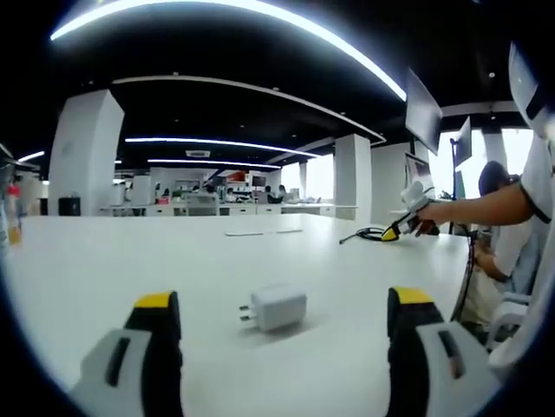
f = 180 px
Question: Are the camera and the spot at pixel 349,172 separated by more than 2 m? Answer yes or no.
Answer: Yes.

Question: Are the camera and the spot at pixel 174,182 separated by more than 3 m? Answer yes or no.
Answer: Yes.

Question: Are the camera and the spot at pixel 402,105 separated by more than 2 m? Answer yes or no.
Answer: Yes.

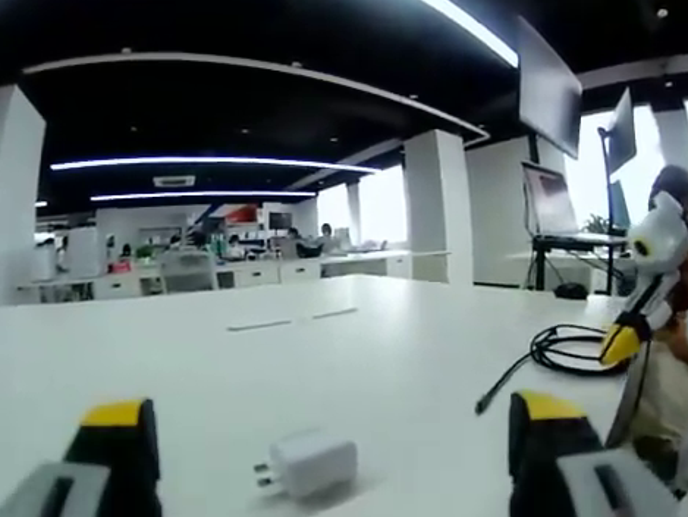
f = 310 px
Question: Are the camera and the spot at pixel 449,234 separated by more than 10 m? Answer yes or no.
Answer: No.

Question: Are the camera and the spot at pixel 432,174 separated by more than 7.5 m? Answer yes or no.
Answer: No.

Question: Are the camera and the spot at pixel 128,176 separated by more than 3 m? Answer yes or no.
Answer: Yes.

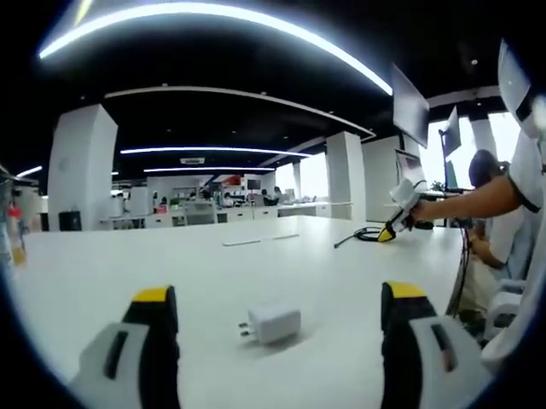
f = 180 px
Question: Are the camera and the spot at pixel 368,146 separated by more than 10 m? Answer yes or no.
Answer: No.

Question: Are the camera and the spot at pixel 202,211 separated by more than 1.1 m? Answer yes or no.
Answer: Yes.

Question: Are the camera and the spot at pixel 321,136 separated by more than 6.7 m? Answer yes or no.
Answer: No.

